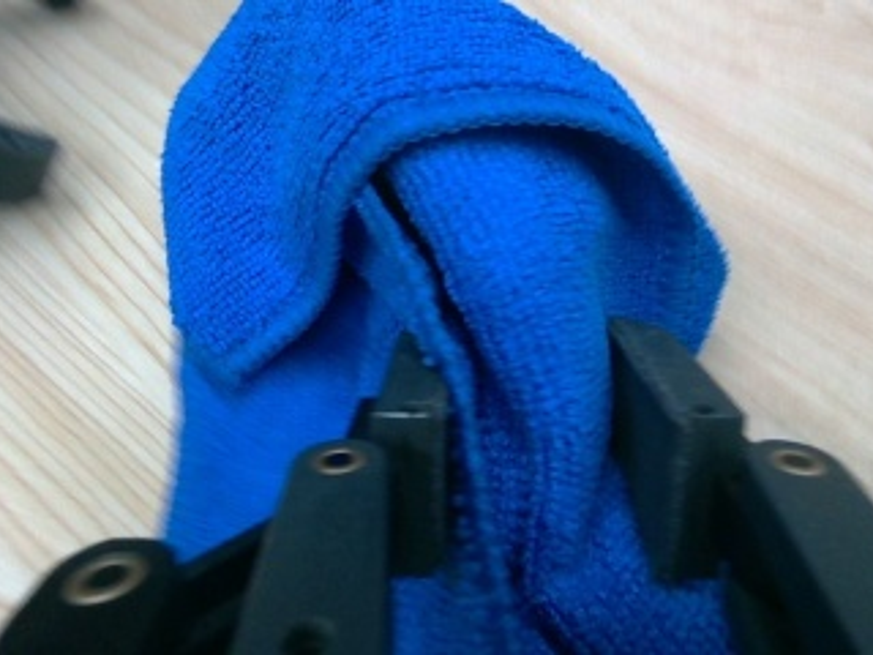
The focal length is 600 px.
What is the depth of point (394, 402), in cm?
7.6
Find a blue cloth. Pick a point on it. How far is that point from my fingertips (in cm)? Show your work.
Where the fingertips would meet: at (525, 361), depth ≈ 11.2 cm
Blue cloth: at (421, 184), depth ≈ 8.2 cm
Forward = object depth - fingertip depth = 8.2 - 11.2 = -3.0 cm
Right of the fingertips ≈ -1.7 cm
Down from the fingertips ≈ -2.6 cm
Total distance = sqrt(forward^2 + right^2 + down^2) = sqrt((-3.0)^2 + (-1.7)^2 + (-2.6)^2) = 4.3 cm
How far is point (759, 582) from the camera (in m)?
0.065
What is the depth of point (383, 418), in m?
0.073
